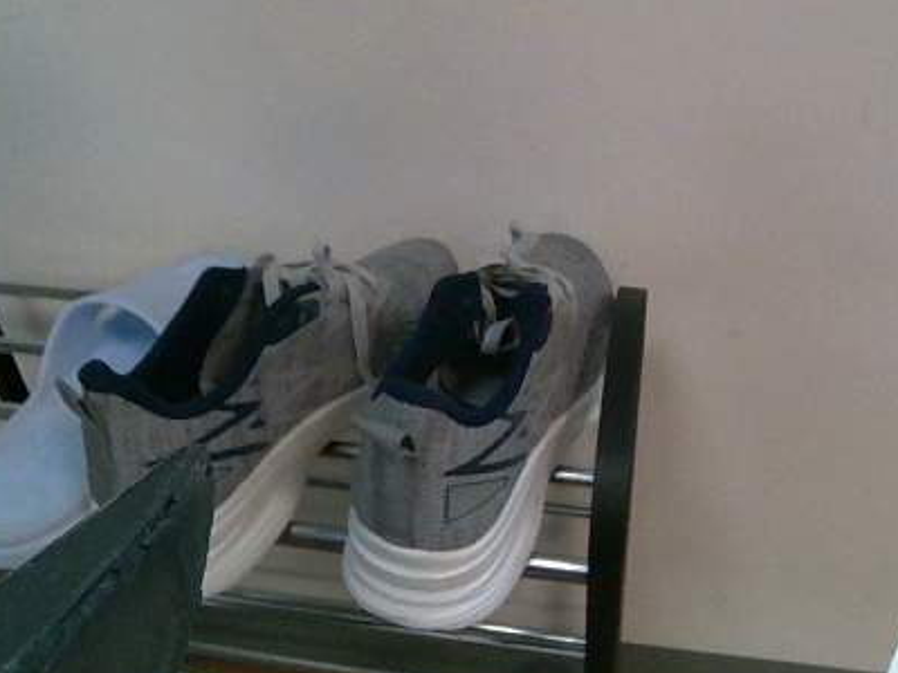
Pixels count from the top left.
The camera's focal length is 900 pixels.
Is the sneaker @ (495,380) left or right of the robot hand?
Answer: Left, judging by the image.
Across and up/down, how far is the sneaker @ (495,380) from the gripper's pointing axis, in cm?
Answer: Move 2 cm left and 20 cm down.
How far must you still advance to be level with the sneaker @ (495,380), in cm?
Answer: 29 cm.
